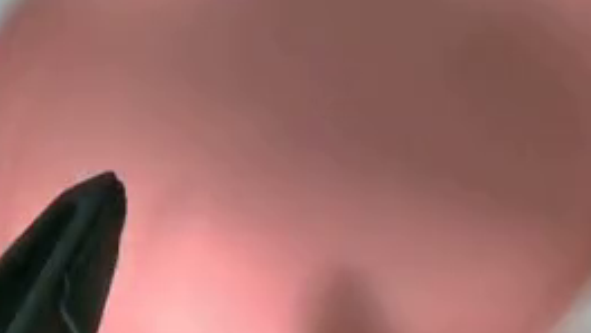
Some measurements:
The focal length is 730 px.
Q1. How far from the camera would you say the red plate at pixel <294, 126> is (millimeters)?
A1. 184 mm from the camera.

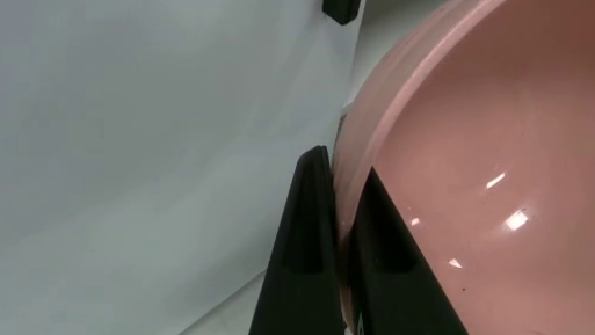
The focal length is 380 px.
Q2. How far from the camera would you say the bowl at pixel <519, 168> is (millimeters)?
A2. 165 mm from the camera.

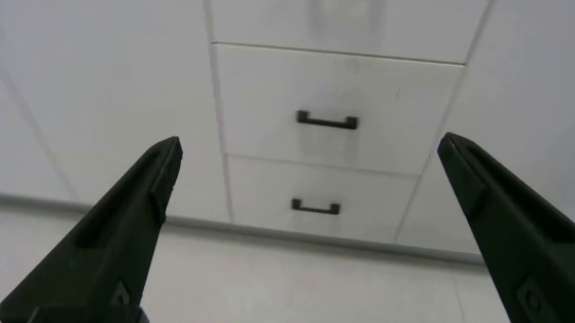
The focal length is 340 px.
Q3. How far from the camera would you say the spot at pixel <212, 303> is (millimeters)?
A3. 748 mm from the camera.

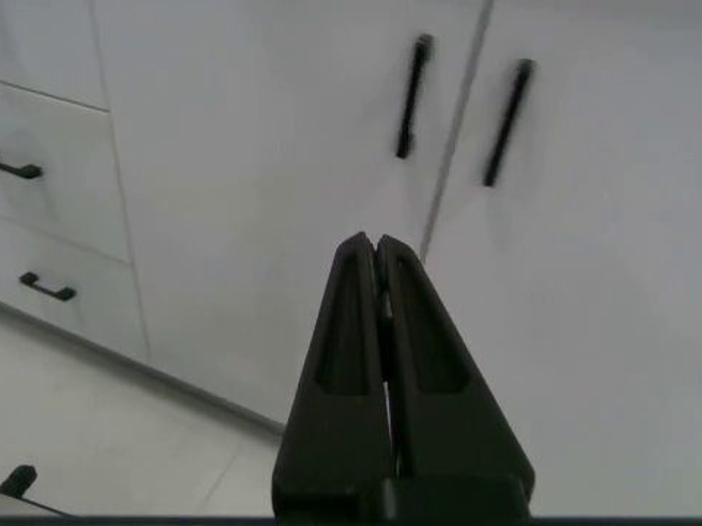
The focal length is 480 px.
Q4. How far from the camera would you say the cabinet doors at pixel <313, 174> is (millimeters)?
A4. 498 mm from the camera.

